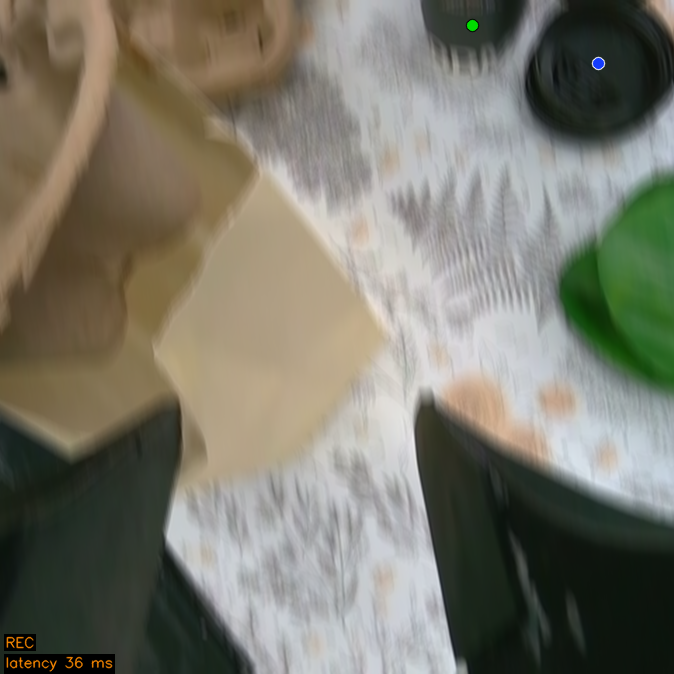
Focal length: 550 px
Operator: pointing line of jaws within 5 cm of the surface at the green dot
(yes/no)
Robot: No.
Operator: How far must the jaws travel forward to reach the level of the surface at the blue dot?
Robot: 29.7 cm.
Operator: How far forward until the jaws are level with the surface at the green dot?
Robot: 29.6 cm.
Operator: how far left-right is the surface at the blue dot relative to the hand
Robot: 19.7 cm right.
